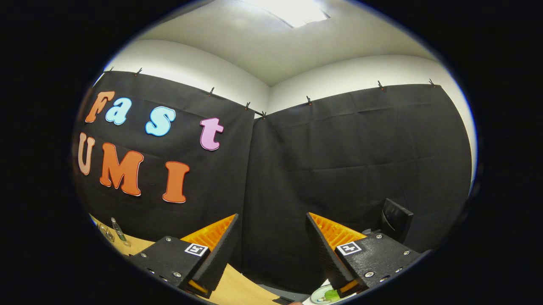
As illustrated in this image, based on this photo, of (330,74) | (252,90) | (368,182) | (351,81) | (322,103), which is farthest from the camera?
(252,90)

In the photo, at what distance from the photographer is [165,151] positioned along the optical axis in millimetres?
628

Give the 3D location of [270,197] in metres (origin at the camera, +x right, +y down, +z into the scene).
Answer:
(-0.010, 0.336, 0.919)

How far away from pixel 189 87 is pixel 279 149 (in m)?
0.894

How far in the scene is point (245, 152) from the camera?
1.050m

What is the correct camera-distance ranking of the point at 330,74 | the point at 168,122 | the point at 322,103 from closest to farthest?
the point at 168,122 < the point at 322,103 < the point at 330,74

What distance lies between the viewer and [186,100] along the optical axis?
2.449ft

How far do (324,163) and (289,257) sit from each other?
0.733 m

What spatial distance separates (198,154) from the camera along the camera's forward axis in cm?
78.0

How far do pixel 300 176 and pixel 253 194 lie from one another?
43.7cm

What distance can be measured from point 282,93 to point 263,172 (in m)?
1.549

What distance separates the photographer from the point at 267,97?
2.171 m

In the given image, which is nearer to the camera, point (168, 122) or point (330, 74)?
point (168, 122)

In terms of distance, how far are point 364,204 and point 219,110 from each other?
45.40 inches

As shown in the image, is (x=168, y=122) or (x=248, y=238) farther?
(x=248, y=238)

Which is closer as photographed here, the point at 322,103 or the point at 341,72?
the point at 322,103

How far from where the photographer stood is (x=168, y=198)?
0.611 metres

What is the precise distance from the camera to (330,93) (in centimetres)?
128.4

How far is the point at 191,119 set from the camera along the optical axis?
0.761m

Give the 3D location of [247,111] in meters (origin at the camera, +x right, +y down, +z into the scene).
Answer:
(-0.217, -0.450, 1.140)

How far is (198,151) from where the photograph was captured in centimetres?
78.2

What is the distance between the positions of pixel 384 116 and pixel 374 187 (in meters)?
0.411

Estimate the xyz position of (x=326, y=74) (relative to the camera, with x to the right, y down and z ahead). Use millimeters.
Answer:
(716, -1198, 1362)
